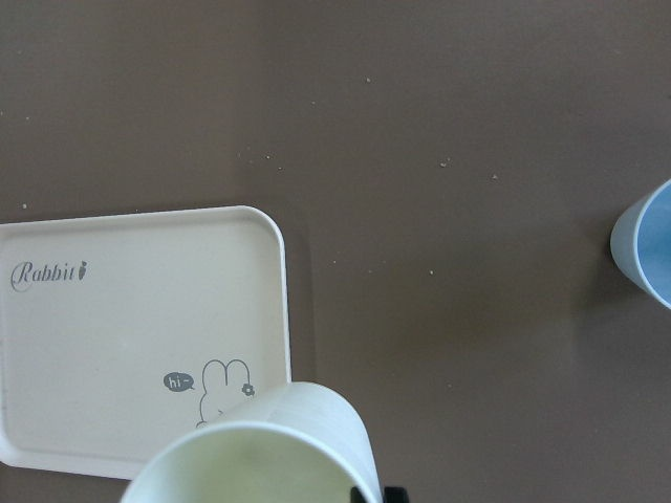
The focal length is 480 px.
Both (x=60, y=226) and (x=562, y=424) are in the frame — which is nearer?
(x=562, y=424)

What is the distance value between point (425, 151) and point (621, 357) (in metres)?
0.189

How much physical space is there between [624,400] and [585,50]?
0.230 meters

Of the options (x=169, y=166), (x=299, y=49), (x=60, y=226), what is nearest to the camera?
(x=299, y=49)

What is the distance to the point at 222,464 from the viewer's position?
20.3 cm

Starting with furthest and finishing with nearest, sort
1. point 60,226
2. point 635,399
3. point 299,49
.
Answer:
point 60,226 > point 299,49 > point 635,399

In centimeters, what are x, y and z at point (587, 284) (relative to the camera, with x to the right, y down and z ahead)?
(16.5, 2.3, 31.9)

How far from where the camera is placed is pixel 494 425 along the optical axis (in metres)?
0.337

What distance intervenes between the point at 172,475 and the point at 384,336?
0.650 feet

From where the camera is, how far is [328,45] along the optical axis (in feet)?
1.192

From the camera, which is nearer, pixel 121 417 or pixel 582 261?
pixel 582 261

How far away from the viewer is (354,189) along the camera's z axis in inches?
14.19

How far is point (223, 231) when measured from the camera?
0.388 m

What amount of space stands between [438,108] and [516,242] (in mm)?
108

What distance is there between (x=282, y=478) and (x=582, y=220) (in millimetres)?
245

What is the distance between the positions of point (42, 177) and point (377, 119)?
31.0 cm

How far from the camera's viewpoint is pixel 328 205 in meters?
0.366

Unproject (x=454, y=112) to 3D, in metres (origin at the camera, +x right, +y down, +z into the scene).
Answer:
(0.082, -0.096, 0.340)

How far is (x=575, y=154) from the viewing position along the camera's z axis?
319 mm

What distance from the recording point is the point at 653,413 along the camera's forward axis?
31.0 cm

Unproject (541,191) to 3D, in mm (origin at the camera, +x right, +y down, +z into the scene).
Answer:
(137, -39, 325)

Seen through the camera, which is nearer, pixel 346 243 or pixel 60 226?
pixel 346 243

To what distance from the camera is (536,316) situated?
0.328 metres
